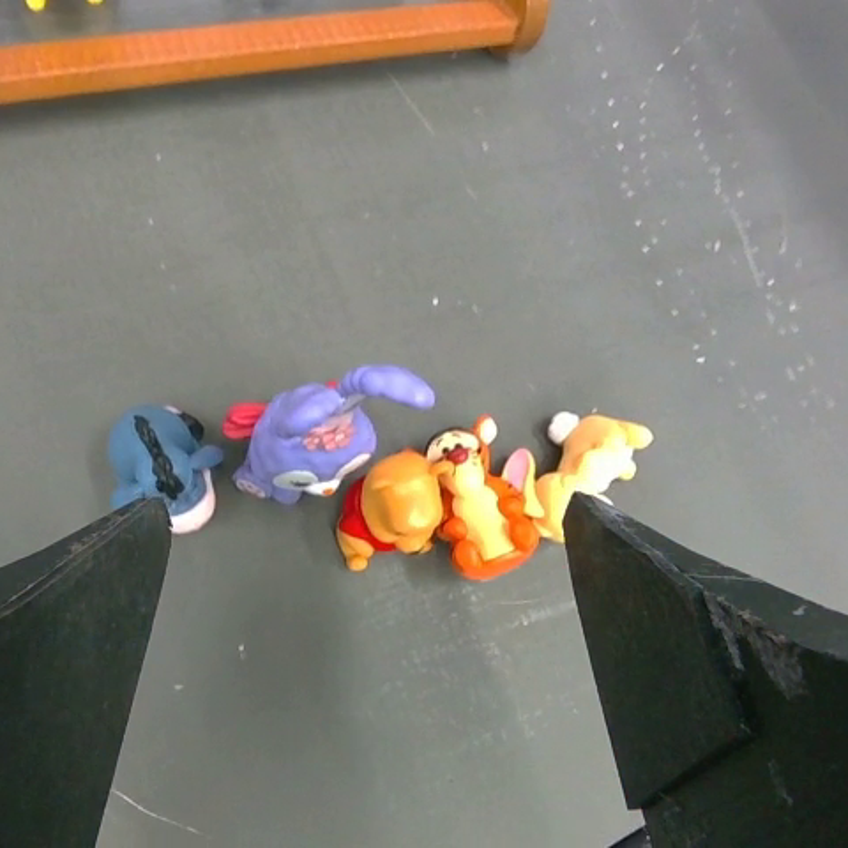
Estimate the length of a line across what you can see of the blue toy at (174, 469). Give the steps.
True size ≈ 2.9 cm
Edges: (109, 459), (211, 476)
Apparent size = √((211 − 109)² + (476 − 459)²) = 103 px
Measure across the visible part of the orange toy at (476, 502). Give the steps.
True size ≈ 4.9 cm
Edges: (448, 431), (504, 572)
Apparent size = √((504 − 448)² + (572 − 431)²) = 152 px
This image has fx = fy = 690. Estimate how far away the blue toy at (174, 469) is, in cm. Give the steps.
Distance from the camera = focal length × true size / apparent size = 690 × 2.9 / 103 = 19.4 cm
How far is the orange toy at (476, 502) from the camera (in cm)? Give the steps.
Distance from the camera = focal length × true size / apparent size = 690 × 4.9 / 152 = 22.2 cm
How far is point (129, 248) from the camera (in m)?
0.244
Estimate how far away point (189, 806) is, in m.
0.197
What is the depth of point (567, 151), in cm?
29.6
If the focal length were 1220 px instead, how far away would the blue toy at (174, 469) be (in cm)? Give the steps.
Distance from the camera = focal length × true size / apparent size = 1220 × 2.9 / 103 = 34.3 cm
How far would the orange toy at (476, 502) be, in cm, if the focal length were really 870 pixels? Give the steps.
Distance from the camera = focal length × true size / apparent size = 870 × 4.9 / 152 = 28.0 cm
